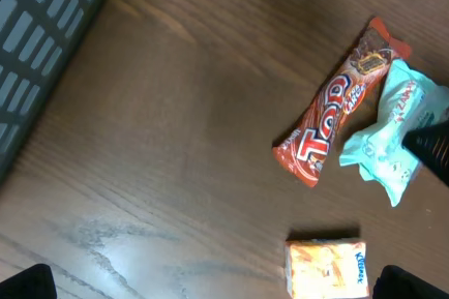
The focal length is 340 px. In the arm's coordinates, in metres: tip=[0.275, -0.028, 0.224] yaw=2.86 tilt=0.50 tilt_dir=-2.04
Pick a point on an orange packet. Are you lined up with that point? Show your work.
Orange packet: at (301, 152)
Going straight down, the gripper lands at: (188, 208)
Gap right in the picture ≈ 0.104 m
Gap up in the picture ≈ 0.054 m
Picture right, in the arm's axes = (cos(yaw), sin(yaw)) = (cos(2.86), sin(2.86)) = (-0.961, 0.278)
Picture up, in the arm's axes = (-sin(yaw), cos(yaw)) = (-0.278, -0.961)
Move = gap right × picture right + gap up × picture up = 0.104 × (-0.961, 0.278) + 0.054 × (-0.278, -0.961) = (-0.115, -0.023) m
Target = tip + move = (0.275, -0.028) + (-0.115, -0.023) = (0.160, -0.051) m
Distance to move = √((-0.115)² + (-0.023)²) = 0.117 m
Lined up (within 0.02 m)? 0.117 ≥ 0.02, so no
